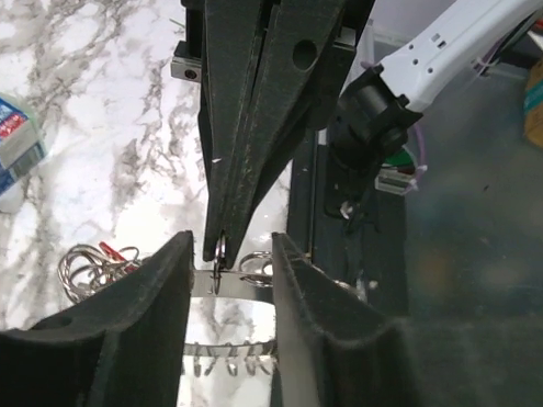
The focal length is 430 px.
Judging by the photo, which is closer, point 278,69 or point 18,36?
point 278,69

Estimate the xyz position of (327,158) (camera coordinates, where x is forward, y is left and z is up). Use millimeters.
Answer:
(596, -77, 62)

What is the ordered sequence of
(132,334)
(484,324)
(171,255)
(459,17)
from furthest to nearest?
(459,17)
(171,255)
(132,334)
(484,324)

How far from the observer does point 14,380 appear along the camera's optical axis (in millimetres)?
38

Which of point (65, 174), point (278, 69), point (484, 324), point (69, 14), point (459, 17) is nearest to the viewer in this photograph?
point (484, 324)

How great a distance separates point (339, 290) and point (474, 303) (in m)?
0.54

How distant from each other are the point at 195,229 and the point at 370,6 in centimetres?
37.7

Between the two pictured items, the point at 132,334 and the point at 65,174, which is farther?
the point at 65,174

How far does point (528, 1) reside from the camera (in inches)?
15.71

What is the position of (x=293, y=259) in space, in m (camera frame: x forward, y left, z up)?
(0.115, -0.006, -0.015)

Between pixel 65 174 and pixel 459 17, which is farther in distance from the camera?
pixel 65 174

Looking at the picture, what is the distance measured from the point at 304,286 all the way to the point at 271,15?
3.49 inches

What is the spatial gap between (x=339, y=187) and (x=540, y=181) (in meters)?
0.35

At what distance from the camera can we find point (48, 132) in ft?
1.67

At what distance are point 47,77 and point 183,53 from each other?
439 millimetres

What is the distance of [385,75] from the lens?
1.560ft

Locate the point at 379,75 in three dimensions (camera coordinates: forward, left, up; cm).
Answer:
(48.1, -12.0, 14.4)

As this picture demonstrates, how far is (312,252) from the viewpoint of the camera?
53.4cm

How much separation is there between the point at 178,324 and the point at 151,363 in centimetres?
2.4

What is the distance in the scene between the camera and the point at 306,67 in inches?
5.70

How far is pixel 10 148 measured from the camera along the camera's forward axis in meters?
0.43

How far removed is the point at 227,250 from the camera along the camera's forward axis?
0.16 meters

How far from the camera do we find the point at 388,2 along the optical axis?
727mm
